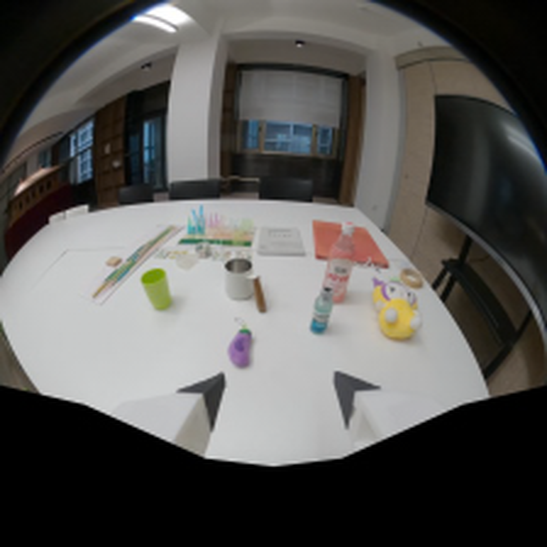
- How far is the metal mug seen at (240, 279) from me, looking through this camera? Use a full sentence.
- The camera sees the metal mug seen at (240, 279) at a depth of 0.523 meters.
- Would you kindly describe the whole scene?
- A large white table in an indoor room holds a green cup, a metal mug, two bottles, a purple item, a yellow plush-like toy and some flat items. Dark chairs stand along the far side, with a window and a pale pillar behind them. A large dark screen is on the right, and the gripper's jaws reach in from the bottom.
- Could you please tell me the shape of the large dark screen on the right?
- Rectangular, though curved by the lens.
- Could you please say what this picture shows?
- It shows a fisheye view of a white table with various everyday objects on it, with two gripper jaws at the bottom edge.
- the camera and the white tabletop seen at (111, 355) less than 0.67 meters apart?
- yes
